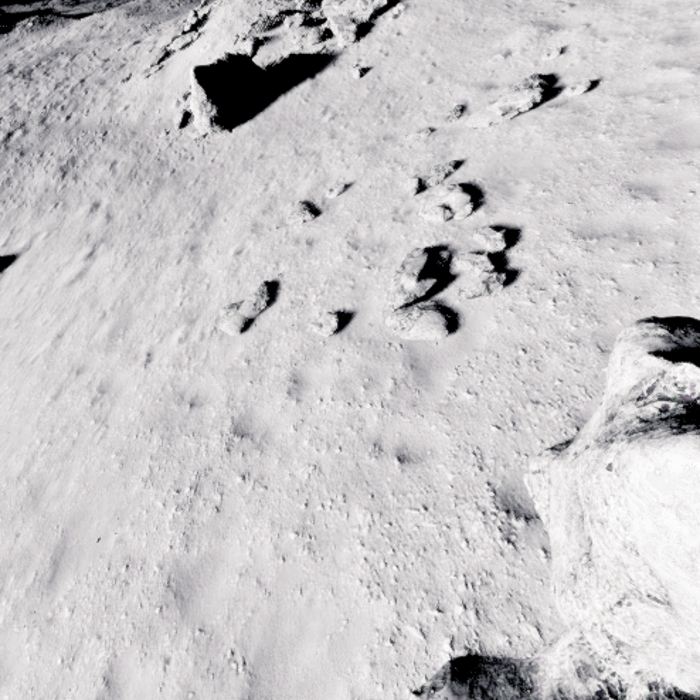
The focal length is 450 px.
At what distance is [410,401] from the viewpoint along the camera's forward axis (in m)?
6.09

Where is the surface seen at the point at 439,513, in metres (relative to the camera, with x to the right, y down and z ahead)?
(0.97, 1.73, 5.02)

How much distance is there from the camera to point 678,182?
6280 mm

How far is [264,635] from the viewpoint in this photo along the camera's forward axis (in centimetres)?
512

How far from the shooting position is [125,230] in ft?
49.4

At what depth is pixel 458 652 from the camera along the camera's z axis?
4.21 m

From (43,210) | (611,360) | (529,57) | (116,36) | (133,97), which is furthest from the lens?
(116,36)

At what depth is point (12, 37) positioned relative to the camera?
138ft

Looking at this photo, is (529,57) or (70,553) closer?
(70,553)

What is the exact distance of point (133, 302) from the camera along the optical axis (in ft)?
38.5

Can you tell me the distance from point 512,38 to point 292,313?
1085 cm

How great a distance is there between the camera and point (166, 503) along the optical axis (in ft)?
22.8

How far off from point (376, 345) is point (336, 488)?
2.24m

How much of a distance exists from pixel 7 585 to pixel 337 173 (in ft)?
33.6

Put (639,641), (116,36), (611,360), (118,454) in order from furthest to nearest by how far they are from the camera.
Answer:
(116,36) → (118,454) → (611,360) → (639,641)

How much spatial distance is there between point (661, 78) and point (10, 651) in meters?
13.9

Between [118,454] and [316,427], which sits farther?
[118,454]

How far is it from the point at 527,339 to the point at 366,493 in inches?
111

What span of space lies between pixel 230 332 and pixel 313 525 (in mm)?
4513

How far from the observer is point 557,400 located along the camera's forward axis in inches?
203

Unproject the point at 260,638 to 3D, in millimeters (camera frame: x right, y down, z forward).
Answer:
(-940, 3018, 5120)

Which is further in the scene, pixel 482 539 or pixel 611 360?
pixel 482 539

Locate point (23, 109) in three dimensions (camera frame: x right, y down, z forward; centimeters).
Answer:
(-1996, -1476, 2719)
